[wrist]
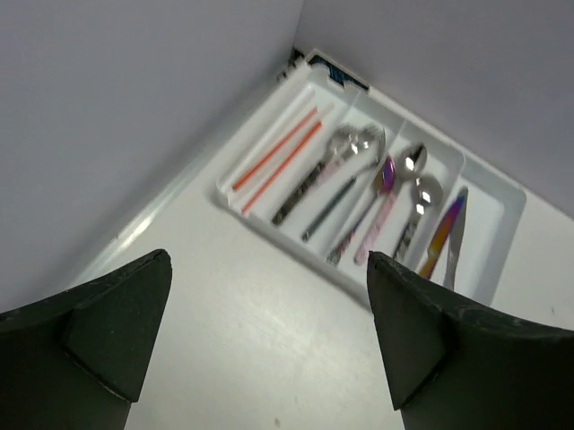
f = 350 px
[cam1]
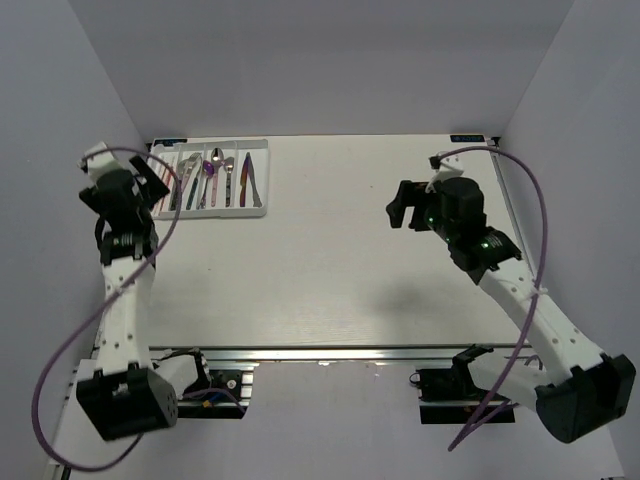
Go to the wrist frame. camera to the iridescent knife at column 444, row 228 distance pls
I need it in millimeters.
496

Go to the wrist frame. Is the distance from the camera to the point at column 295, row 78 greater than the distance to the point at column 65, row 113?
Yes

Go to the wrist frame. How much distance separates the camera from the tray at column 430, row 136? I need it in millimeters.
518

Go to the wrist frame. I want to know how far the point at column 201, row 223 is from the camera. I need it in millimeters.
438

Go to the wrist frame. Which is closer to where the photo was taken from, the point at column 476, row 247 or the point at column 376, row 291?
point at column 376, row 291

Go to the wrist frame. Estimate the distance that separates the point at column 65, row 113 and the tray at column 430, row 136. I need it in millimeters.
464

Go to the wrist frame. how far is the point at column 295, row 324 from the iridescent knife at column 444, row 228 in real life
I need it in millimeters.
255

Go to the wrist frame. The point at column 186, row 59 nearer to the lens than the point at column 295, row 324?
Yes

